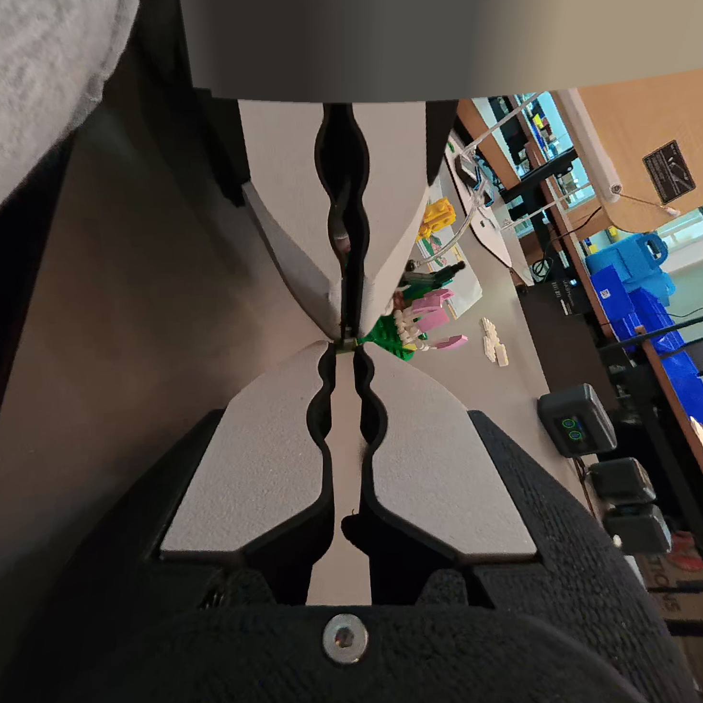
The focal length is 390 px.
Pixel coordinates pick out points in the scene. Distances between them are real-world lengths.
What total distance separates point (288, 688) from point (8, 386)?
0.101m

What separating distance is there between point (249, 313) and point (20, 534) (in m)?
0.106

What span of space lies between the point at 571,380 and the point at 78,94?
705 mm

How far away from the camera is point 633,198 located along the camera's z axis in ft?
1.785

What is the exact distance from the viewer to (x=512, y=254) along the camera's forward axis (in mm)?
733

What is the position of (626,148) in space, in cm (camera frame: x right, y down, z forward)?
(36.6, -27.0, 53.4)

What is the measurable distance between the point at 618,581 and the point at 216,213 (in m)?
0.187

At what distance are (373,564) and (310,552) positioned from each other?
11.0cm

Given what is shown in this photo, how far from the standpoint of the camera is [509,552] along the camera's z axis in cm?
6.3

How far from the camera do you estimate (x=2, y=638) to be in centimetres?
7.9

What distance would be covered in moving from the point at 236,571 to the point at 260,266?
0.150 meters

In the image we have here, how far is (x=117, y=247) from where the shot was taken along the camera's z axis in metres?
0.135

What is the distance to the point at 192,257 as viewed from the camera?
0.158 m

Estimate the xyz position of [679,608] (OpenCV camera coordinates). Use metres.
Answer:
(2.378, 1.872, 2.727)

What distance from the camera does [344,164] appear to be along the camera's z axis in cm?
14.4

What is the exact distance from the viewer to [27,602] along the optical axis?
0.084 metres

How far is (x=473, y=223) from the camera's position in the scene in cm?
55.5

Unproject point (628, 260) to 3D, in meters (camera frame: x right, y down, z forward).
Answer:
(1.393, -0.452, 1.983)
